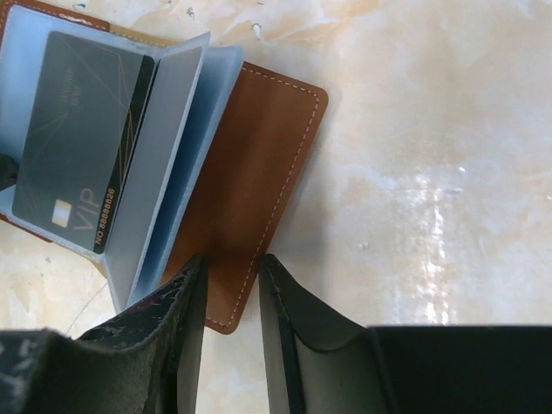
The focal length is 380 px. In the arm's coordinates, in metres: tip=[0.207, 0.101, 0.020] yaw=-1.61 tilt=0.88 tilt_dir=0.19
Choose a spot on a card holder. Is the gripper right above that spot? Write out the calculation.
Card holder: pixel (214, 217)
Spot straight below the gripper: (239, 256)
Gap right in the picture ~ -0.010 m
Gap up in the picture ~ 0.017 m
Picture right, in the arm's axes = (cos(yaw), sin(yaw)) = (cos(-1.61), sin(-1.61)) = (-0.039, -0.999)
Picture up, in the arm's axes = (-sin(yaw), cos(yaw)) = (0.999, -0.039)
Move = gap right * picture right + gap up * picture up = -0.010 * (-0.039, -0.999) + 0.017 * (0.999, -0.039) = (0.017, 0.009) m
Target = tip + move = (0.207, 0.101) + (0.017, 0.009) = (0.224, 0.110) m
Length of the move = sqrt(0.017**2 + 0.009**2) = 0.019 m
Lined up (within 0.02 m)? 0.019 < 0.02, so yes
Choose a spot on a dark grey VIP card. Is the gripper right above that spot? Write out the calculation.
Dark grey VIP card: pixel (95, 78)
Spot straight below the gripper: (239, 256)
Gap right in the picture ~ -0.058 m
Gap up in the picture ~ 0.074 m
Picture right, in the arm's axes = (cos(yaw), sin(yaw)) = (cos(-1.61), sin(-1.61)) = (-0.039, -0.999)
Picture up, in the arm's axes = (-sin(yaw), cos(yaw)) = (0.999, -0.039)
Move = gap right * picture right + gap up * picture up = -0.058 * (-0.039, -0.999) + 0.074 * (0.999, -0.039) = (0.076, 0.055) m
Target = tip + move = (0.207, 0.101) + (0.076, 0.055) = (0.283, 0.156) m
Length of the move = sqrt(0.076**2 + 0.055**2) = 0.094 m
Lined up (within 0.02 m)? 0.094 >= 0.02, so no
